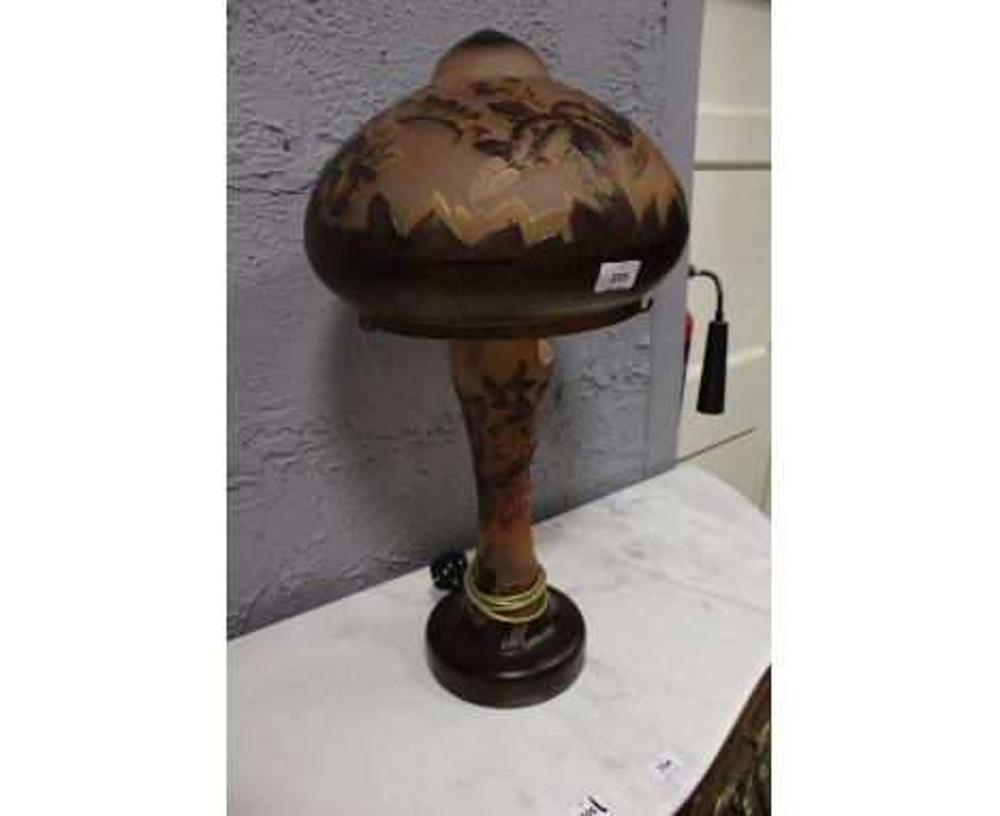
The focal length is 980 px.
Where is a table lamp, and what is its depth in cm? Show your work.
Position in the image: (498, 280)
Opposite edges: (486, 30), (505, 703)
Size in pixels = √((505 - 486)² + (703 - 30)²) = 673 px
True size ≈ 53.3 cm
Depth = focal length · true size / size in pixels = 980 · 53.3 / 673 = 77.6 cm
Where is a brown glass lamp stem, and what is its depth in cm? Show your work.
Position in the image: (503, 451)
Opposite edges: (501, 340), (507, 594)
Size in pixels = √((507 - 501)² + (594 - 340)²) = 254 px
True size ≈ 24.2 cm
Depth = focal length · true size / size in pixels = 980 · 24.2 / 254 = 93.4 cm
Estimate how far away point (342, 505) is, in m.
1.14
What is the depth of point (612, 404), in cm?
137.3
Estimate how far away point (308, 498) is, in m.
1.11
